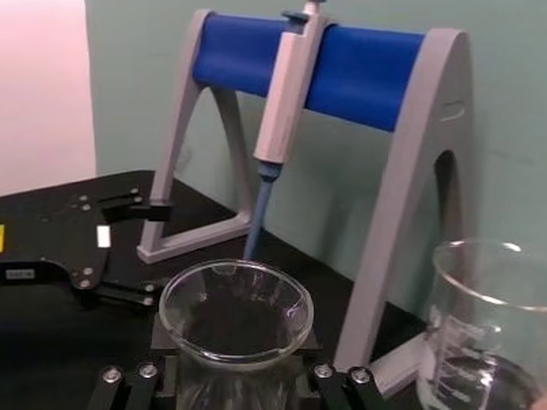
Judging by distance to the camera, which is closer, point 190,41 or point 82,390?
point 82,390

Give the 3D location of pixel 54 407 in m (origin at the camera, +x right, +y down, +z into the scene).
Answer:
(-0.160, 0.149, 0.386)

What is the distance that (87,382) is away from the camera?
1.354 feet

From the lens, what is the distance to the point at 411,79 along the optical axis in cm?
35.5

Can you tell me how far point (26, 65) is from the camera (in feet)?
3.08

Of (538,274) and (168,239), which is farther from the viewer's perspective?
(168,239)

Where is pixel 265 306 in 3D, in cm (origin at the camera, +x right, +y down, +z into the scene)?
(-0.3, 3.3, 18.2)

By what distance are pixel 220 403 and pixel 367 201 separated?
41.7cm

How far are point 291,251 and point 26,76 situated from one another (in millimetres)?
646

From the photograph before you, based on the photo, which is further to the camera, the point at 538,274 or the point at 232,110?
the point at 232,110

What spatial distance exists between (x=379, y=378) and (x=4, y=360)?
300 millimetres

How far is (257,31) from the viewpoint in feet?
1.55

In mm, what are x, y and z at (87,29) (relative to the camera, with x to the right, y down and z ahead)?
(-357, -339, 973)

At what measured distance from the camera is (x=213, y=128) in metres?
0.74

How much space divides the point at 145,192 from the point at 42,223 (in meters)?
0.41

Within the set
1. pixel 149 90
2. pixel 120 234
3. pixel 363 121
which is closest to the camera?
pixel 363 121

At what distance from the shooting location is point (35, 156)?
1016 millimetres

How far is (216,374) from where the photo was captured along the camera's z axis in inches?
5.96

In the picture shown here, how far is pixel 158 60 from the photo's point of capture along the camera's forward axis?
0.80 metres

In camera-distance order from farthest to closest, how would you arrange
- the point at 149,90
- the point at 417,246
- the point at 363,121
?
the point at 149,90, the point at 417,246, the point at 363,121

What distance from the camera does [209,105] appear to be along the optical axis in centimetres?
73.4

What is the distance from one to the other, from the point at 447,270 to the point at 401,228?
0.06 metres

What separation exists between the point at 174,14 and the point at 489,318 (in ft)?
1.91
